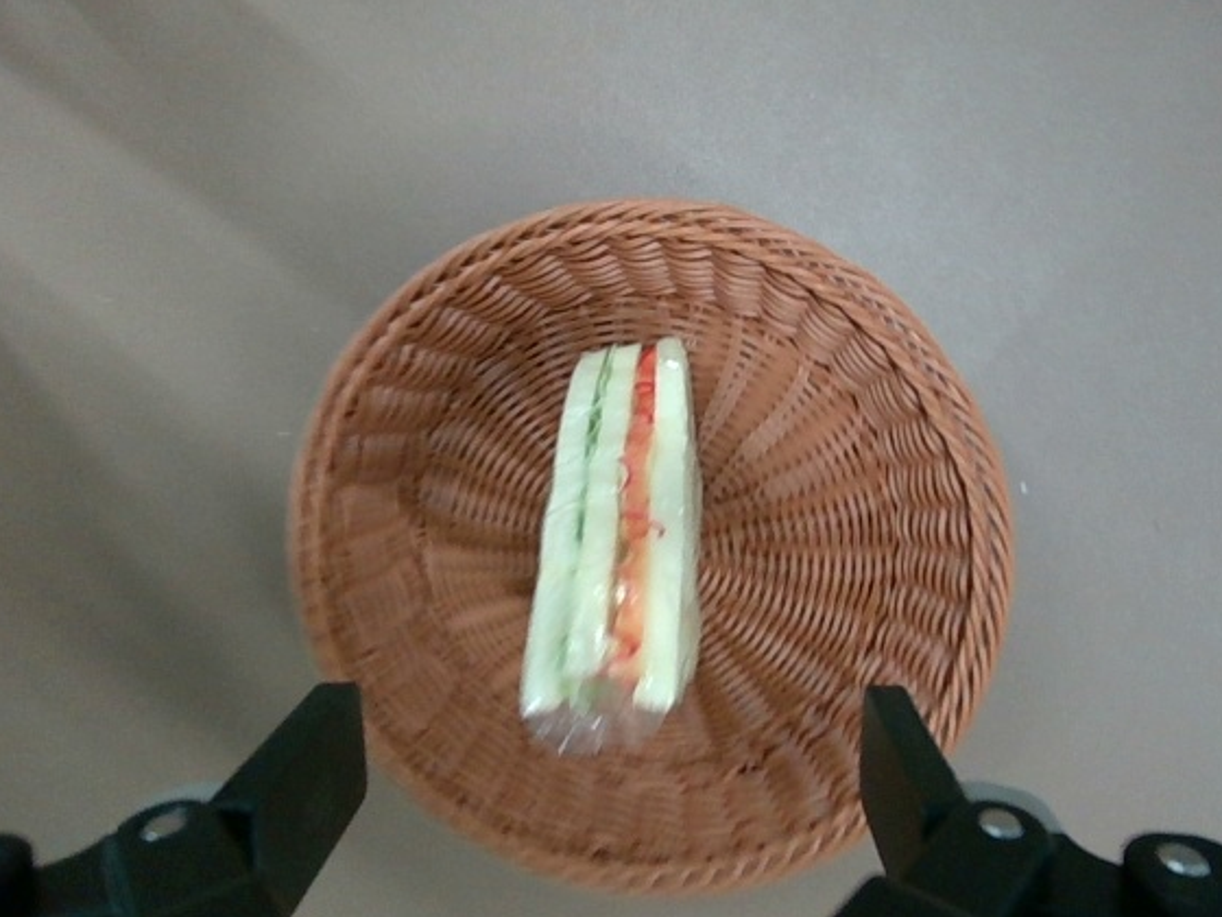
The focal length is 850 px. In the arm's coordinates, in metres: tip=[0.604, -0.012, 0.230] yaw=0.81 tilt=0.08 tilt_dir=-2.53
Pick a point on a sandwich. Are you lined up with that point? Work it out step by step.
Sandwich: at (614, 549)
Where the gripper would land: (677, 515)
Error right in the picture ≈ -0.021 m
Error up in the picture ≈ -0.009 m
Picture right, in the arm's axes = (cos(yaw), sin(yaw)) = (cos(0.81), sin(0.81)) = (0.689, 0.724)
Picture up, in the arm's axes = (-sin(yaw), cos(yaw)) = (-0.724, 0.689)
Move = error right × picture right + error up × picture up = -0.021 × (0.689, 0.724) + (-0.009) × (-0.724, 0.689) = (-0.008, -0.021) m
Goal = tip + move = (0.604, -0.012) + (-0.008, -0.021) = (0.596, -0.033) m
Length of the move = √((-0.008)² + (-0.021)²) = 0.022 m
Lined up (within 0.02 m)? 0.022 ≥ 0.02, so no
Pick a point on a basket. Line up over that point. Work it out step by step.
Basket: at (873, 549)
Where the gripper would land: (677, 515)
Error right in the picture ≈ 0.081 m
Error up in the picture ≈ -0.036 m
Picture right, in the arm's axes = (cos(yaw), sin(yaw)) = (cos(0.81), sin(0.81)) = (0.689, 0.724)
Picture up, in the arm's axes = (-sin(yaw), cos(yaw)) = (-0.724, 0.689)
Move = error right × picture right + error up × picture up = 0.081 × (0.689, 0.724) + (-0.036) × (-0.724, 0.689) = (0.082, 0.034) m
Goal = tip + move = (0.604, -0.012) + (0.082, 0.034) = (0.686, 0.022) m
Length of the move = √(0.082² + 0.034²) = 0.089 m
Lined up before moving (within 0.02 m)? 0.089 ≥ 0.02, so no
